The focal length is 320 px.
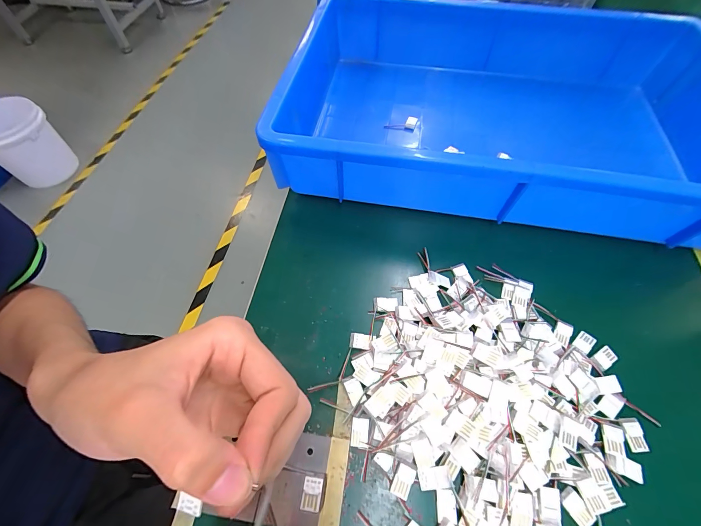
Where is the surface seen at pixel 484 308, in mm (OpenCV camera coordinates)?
(104, 35, 246)

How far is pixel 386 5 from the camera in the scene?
0.38 metres

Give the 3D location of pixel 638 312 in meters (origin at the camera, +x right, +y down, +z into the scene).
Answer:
(0.236, 0.040, 0.260)

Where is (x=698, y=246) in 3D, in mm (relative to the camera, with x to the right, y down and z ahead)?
(306, -15, 279)

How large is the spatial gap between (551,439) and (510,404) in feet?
0.10

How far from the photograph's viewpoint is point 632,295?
26.8cm

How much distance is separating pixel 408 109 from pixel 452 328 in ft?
0.92

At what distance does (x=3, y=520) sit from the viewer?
26.8cm

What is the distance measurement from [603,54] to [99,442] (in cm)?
59.2

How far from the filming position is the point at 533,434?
0.662 ft

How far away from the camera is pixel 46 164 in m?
1.24

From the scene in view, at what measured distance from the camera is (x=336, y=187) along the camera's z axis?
289 mm

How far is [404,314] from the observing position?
0.25m

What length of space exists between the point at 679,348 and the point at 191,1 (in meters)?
2.67

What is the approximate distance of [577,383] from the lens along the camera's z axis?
0.735 feet

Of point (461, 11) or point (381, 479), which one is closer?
point (381, 479)

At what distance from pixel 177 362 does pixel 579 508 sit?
0.807 ft

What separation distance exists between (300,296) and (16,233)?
27.3 centimetres

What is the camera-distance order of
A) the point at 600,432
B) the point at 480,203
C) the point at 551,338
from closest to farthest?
the point at 600,432, the point at 551,338, the point at 480,203

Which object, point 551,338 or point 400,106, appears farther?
point 400,106

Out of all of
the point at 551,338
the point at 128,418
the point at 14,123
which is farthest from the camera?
the point at 14,123

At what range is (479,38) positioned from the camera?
1.319ft
